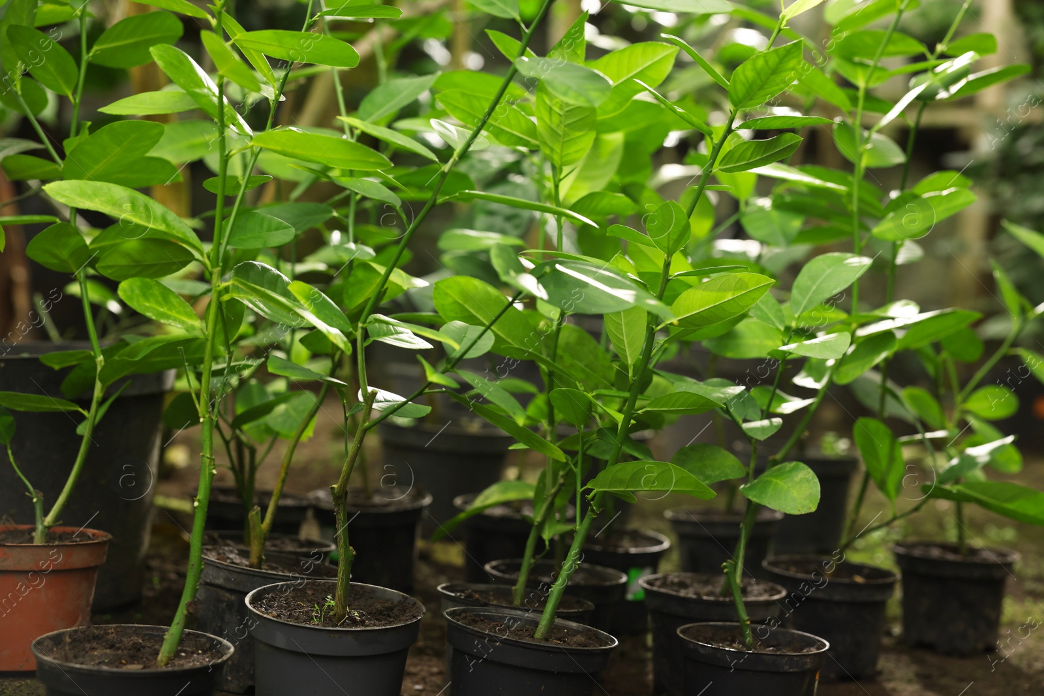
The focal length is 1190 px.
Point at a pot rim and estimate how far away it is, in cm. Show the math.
Location: (136, 672)
Edges: (34, 653), (234, 651)
Span in pixels = √((234 - 34)² + (653 - 651)²) = 200 px
Physical span ≈ 14.6 cm
Depth = focal length × physical span / span in pixels = 1190 × 14.6 / 200 = 86.9 cm
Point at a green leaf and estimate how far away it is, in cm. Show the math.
Location: (125, 209)
Edges: (48, 184), (198, 238)
Span in pixels = √((198 - 48)² + (238 - 184)²) = 159 px
Physical span ≈ 11.0 cm
Depth = focal length × physical span / span in pixels = 1190 × 11.0 / 159 = 82.3 cm
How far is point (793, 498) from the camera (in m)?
0.93
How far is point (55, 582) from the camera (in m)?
0.98
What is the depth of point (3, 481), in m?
1.11
